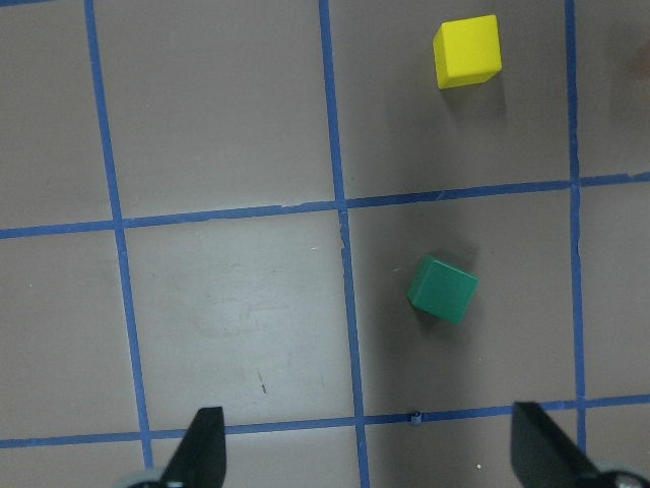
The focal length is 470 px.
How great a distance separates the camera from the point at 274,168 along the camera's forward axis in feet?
1.614

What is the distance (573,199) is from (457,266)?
137 millimetres

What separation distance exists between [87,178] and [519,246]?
0.461 meters

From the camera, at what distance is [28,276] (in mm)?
511

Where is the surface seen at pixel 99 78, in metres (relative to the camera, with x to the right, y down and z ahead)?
(-0.237, -0.173, 0.487)

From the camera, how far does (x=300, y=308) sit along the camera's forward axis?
50.7cm

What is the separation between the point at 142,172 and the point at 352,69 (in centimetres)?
24.3

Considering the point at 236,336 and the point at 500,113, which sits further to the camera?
the point at 236,336

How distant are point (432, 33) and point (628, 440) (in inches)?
19.06

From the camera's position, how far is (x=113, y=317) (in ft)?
1.687

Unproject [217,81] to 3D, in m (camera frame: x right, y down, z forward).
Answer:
(-0.113, -0.169, 0.484)

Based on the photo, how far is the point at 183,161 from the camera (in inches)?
19.43

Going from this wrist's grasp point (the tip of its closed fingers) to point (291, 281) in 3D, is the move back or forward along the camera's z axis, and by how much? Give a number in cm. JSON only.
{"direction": "forward", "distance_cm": 34.4}

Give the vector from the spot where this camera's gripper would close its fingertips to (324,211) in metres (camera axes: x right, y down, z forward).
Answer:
(-0.016, -0.093, 0.335)

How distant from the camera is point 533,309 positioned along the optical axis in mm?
501

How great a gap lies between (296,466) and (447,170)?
0.364m

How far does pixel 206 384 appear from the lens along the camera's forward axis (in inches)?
20.46

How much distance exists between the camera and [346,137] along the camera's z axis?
1.596 feet

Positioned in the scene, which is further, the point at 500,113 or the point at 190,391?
the point at 190,391

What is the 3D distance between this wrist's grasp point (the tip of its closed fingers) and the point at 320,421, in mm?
386

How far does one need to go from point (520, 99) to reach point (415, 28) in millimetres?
127

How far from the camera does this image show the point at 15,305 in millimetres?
515

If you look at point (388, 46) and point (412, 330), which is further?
point (412, 330)

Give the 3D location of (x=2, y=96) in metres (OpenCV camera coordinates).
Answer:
(-0.341, -0.157, 0.491)

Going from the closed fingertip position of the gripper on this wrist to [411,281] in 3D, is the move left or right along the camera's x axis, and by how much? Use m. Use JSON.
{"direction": "right", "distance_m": 0.077}
